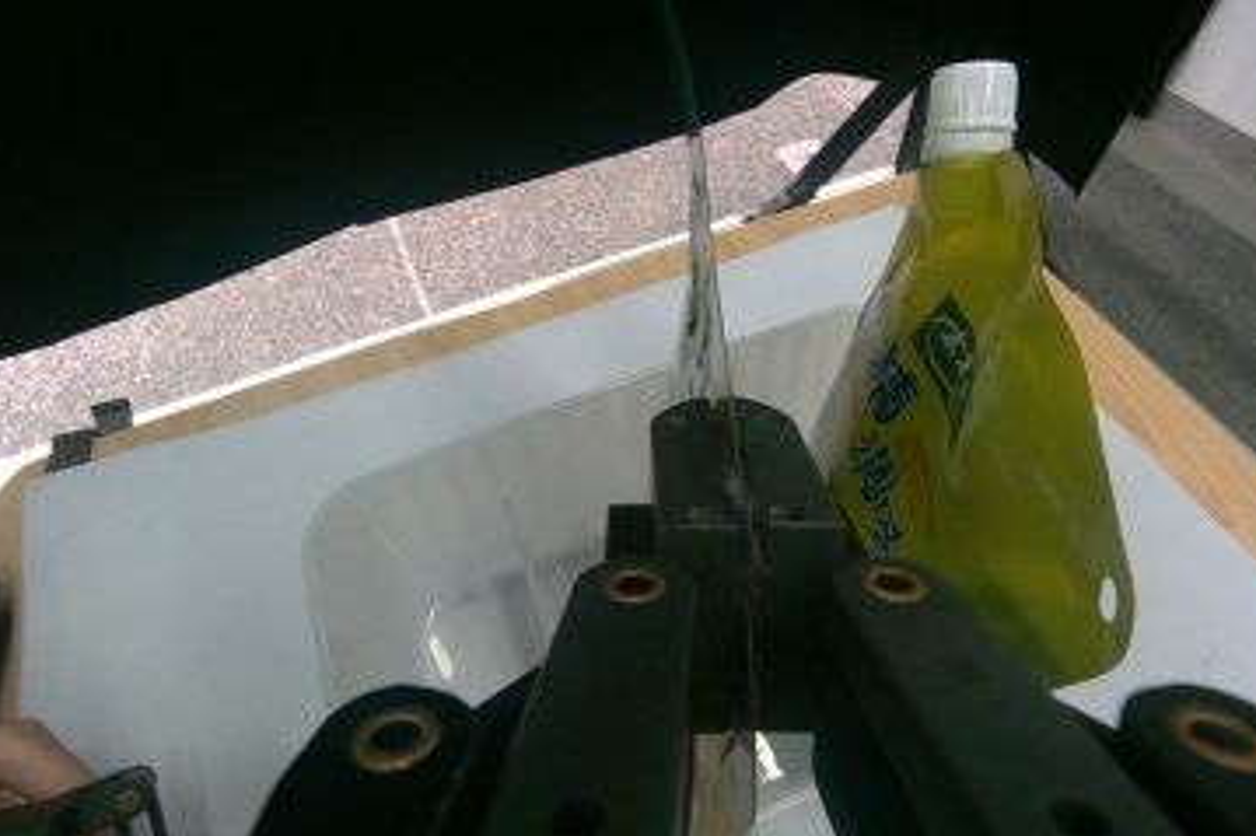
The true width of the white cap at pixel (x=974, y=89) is 2 cm.
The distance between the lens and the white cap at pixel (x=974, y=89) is 18 cm.
